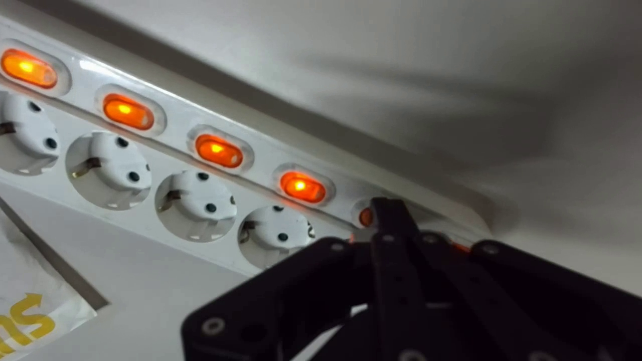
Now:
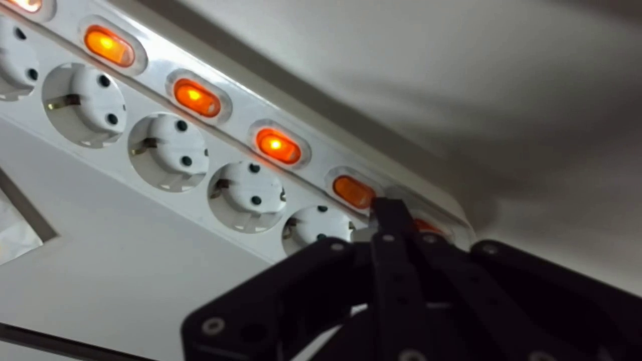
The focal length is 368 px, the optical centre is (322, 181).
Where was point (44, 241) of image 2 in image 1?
[97, 311]
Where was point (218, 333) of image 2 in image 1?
on the gripper
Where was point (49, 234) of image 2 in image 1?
[100, 303]
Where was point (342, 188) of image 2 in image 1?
hidden
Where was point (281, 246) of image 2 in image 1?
hidden
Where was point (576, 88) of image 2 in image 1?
[602, 133]
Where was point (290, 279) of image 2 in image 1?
on the gripper
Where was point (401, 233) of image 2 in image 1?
on the gripper
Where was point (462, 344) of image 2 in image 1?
on the gripper
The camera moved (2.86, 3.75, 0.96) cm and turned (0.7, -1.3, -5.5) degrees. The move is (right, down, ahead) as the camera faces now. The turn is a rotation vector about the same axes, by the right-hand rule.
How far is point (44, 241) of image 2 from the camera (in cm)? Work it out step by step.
In image 1: (97, 311)
Lens distortion: small
Without the rotation = (97, 311) rotated by (-0.7, 1.3, 5.5) degrees = (96, 293)
Parallax in x = 96 - 44 = 52 px
Pixels from centre = 96 - 322 = -226 px
Depth = (focal length * move right - pixels from centre * move ahead) / parallax = (368 * 2.86 - (-226) * 0.96) / 52 = (1052.48 - (-216.96)) / 52 = 1269.44 / 52 = 24.4 cm
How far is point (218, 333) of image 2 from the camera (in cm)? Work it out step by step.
In image 1: it moves with the camera, so can't triangulate
Depth by eye ≈ 8.3 cm
